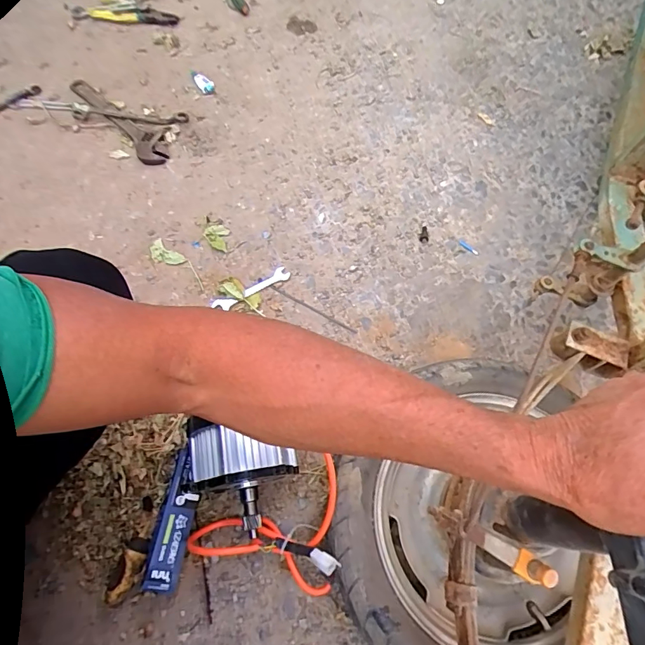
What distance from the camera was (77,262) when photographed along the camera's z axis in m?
0.372

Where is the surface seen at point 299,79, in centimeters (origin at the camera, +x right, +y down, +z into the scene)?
(-5.3, -55.4, 100.7)

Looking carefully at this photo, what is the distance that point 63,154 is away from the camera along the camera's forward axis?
0.870 metres

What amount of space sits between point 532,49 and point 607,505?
3.836 feet

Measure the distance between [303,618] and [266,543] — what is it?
0.110 m

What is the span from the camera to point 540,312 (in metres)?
0.783

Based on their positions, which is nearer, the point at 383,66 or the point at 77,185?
the point at 77,185

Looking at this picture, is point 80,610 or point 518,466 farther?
point 80,610

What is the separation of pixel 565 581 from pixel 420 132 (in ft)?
2.733

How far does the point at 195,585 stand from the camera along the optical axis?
593 millimetres

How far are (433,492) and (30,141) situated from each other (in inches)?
39.10

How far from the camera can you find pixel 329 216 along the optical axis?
0.848 metres

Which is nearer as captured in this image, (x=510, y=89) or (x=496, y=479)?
(x=496, y=479)

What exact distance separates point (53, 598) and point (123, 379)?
0.509m

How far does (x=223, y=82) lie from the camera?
97.4 centimetres

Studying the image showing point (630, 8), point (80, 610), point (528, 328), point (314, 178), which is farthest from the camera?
point (630, 8)

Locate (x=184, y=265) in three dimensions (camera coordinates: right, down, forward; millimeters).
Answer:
(-245, -102, 785)

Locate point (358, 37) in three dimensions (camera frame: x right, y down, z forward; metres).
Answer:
(0.086, -0.683, 1.059)

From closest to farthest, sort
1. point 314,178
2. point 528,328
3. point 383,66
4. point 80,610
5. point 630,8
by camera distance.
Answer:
point 80,610
point 528,328
point 314,178
point 383,66
point 630,8

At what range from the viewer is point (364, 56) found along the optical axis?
3.278ft

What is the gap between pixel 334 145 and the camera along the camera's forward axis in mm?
911

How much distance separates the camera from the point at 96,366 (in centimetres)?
25.8
